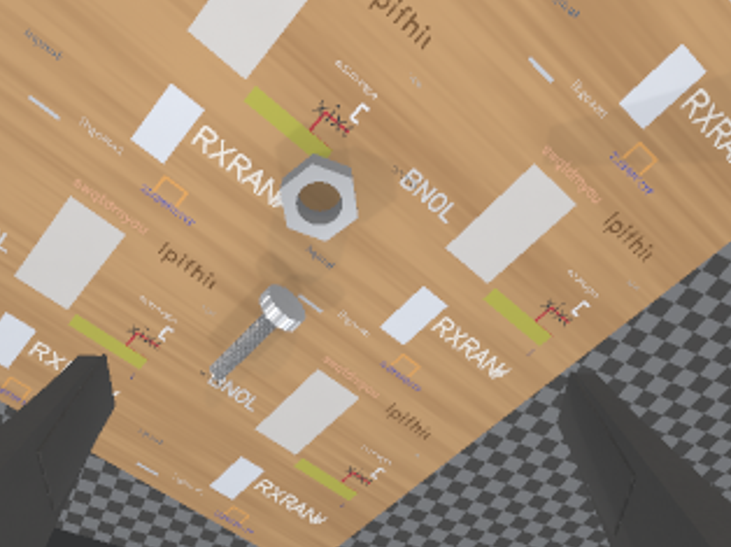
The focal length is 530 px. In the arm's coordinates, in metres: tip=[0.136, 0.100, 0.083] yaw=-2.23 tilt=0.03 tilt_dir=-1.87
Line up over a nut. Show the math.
Nut: at (310, 217)
Going straight down, the gripper lands at: (333, 198)
Offset right in the picture ≈ -0.010 m
Offset up in the picture ≈ -0.007 m
Picture right, in the arm's axes = (cos(yaw), sin(yaw)) = (cos(-2.23), sin(-2.23)) = (-0.612, -0.790)
Picture up, in the arm's axes = (-sin(yaw), cos(yaw)) = (0.790, -0.612)
Move = offset right × picture right + offset up × picture up = -0.010 × (-0.612, -0.790) + (-0.007) × (0.790, -0.612) = (0.001, 0.012) m
Target = tip + move = (0.136, 0.100) + (0.001, 0.012) = (0.137, 0.112) m
Distance to move = √(0.001² + 0.012²) = 0.012 m
Already lined up (within 0.02 m)? 0.012 < 0.02, so yes
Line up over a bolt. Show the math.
Bolt: at (275, 313)
Going straight down, the gripper lands at: (333, 198)
Offset right in the picture ≈ -0.026 m
Offset up in the picture ≈ -0.050 m
Picture right, in the arm's axes = (cos(yaw), sin(yaw)) = (cos(-2.23), sin(-2.23)) = (-0.612, -0.790)
Picture up, in the arm's axes = (-sin(yaw), cos(yaw)) = (0.790, -0.612)
Move = offset right × picture right + offset up × picture up = -0.026 × (-0.612, -0.790) + (-0.050) × (0.790, -0.612) = (-0.024, 0.051) m
Target = tip + move = (0.136, 0.100) + (-0.024, 0.051) = (0.112, 0.151) m
Distance to move = √((-0.024)² + 0.051²) = 0.056 m
Already lined up (within 0.02 m)? 0.056 ≥ 0.02, so no
